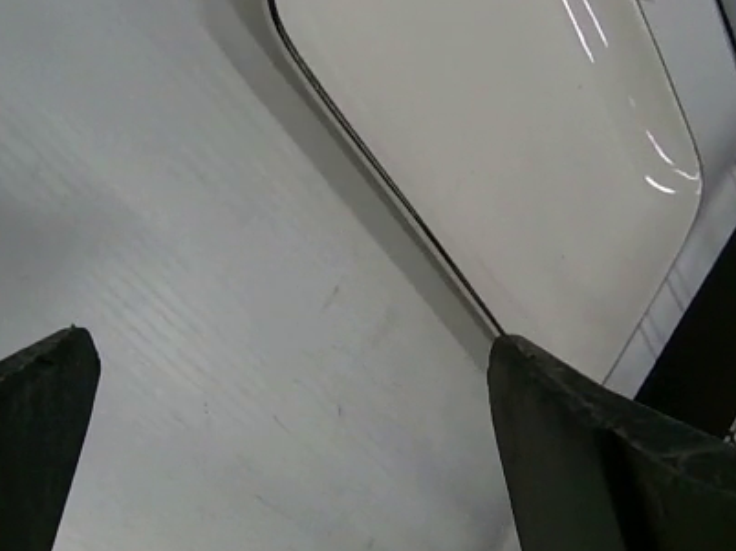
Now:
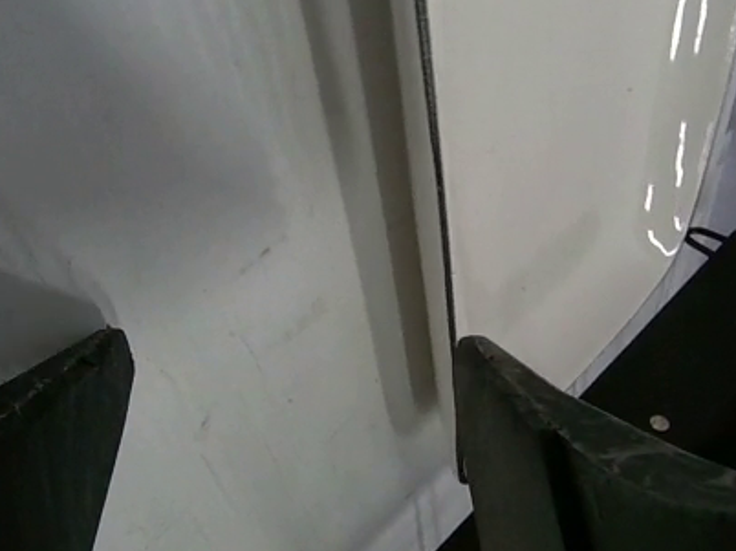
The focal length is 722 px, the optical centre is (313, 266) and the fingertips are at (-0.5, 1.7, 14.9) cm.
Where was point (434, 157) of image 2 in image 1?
[412, 215]
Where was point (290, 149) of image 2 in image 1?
[320, 220]
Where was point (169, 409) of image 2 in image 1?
[310, 405]
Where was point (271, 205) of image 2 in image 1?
[324, 259]
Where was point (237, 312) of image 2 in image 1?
[332, 332]
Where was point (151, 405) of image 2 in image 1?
[295, 404]
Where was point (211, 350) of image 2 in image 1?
[323, 360]
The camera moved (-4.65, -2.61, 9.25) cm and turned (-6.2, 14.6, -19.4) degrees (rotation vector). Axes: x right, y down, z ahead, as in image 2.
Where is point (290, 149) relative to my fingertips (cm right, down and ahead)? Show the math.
Same point in image 1: (320, 220)
Lens distortion: small
With the camera's turn undone = (320, 220) rotated by (6.2, -14.6, 19.4) degrees = (164, 113)
Parallax in x = 164 - 290 = -126 px
Pixels from centre = 164 - 313 = -149 px
Depth = (focal length * move right - pixels from centre * move ahead) / parallax = (722 * (-4.65) - (-149) * 9.25) / (-126) = (-3357.3 - (-1378.25)) / (-126) = -1979.05 / (-126) = 15.7 cm
Right of the camera = (x - centre x) * depth / focal length = (290 - 313) * 15.7 / 722 = -0.5 cm
Down from the camera = (y - centre y) * depth / focal length = (149 - 266) * 15.7 / 722 = -2.5 cm
From the fingertips = (right, down, depth) - fingertips = (-0.5, -2.5, 15.7) - (-0.5, 1.7, 14.9) = (0.0, -4.2, 0.8) cm
Between the fingers? no
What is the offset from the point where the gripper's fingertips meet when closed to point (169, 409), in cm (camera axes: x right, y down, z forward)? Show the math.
Same point in image 1: (310, 405)
Lens distortion: small
With the camera's turn undone = (310, 405) rotated by (6.2, -14.6, 19.4) degrees = (92, 290)
Parallax in y = 290 - 409 = -119 px
Pixels from centre = 290 - 266 = 24 px
Depth = (focal length * move down - pixels from centre * move ahead) / parallax = (722 * (-2.61) - 24 * 9.25) / (-119) = (-1884.42 - 222) / (-119) = -2106.42 / (-119) = 17.7 cm
Right of the camera = (x - centre x) * depth / focal length = (169 - 313) * 17.7 / 722 = -3.5 cm
Down from the camera = (y - centre y) * depth / focal length = (409 - 266) * 17.7 / 722 = 3.5 cm
From the fingertips = (right, down, depth) - fingertips = (-3.5, 3.5, 17.7) - (-0.5, 1.7, 14.9) = (-3.0, 1.8, 2.8) cm
Between the fingers? no
